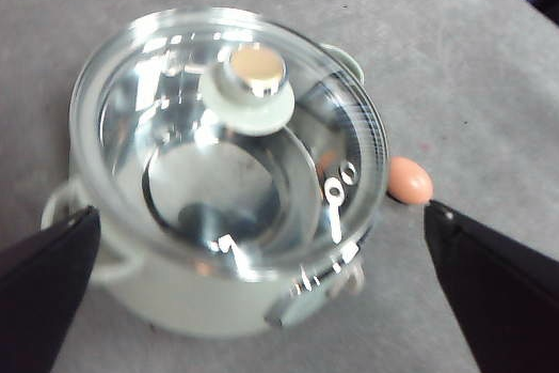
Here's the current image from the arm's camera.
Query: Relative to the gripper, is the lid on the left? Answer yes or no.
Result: Yes
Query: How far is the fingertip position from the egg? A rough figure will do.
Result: About 16 inches
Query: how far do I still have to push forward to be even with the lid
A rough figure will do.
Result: About 13 inches
